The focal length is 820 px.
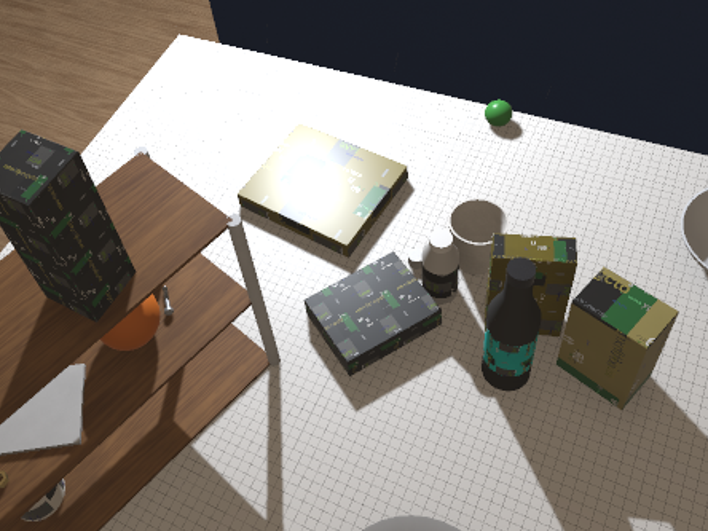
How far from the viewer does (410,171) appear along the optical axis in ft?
4.286

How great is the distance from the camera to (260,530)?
100.3cm

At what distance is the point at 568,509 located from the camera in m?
1.004

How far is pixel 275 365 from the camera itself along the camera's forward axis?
1.125 meters

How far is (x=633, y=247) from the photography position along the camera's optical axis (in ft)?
3.939

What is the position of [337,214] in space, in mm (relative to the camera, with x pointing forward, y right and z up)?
(1227, -26, 77)

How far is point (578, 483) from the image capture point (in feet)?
3.345

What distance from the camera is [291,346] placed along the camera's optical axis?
3.743 feet

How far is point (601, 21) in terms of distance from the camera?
4.329ft

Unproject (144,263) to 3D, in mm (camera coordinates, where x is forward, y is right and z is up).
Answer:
(844, -221, 1)

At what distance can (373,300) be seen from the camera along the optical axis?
112.8 cm
